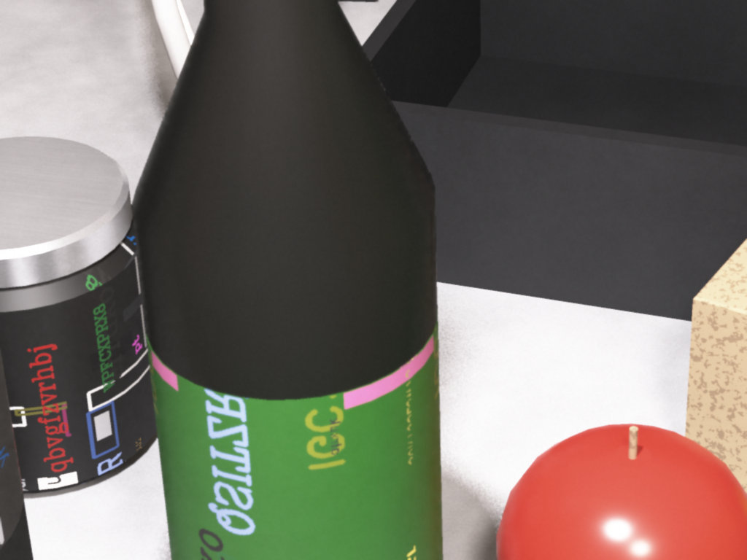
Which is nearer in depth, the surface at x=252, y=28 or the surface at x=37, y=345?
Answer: surface at x=252, y=28
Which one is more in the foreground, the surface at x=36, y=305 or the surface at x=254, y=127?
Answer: surface at x=254, y=127
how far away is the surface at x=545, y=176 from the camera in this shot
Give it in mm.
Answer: 781
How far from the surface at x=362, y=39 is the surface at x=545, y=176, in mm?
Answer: 253
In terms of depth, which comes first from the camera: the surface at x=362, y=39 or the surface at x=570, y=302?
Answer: surface at x=570, y=302
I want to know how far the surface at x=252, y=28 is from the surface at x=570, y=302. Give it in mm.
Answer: 355
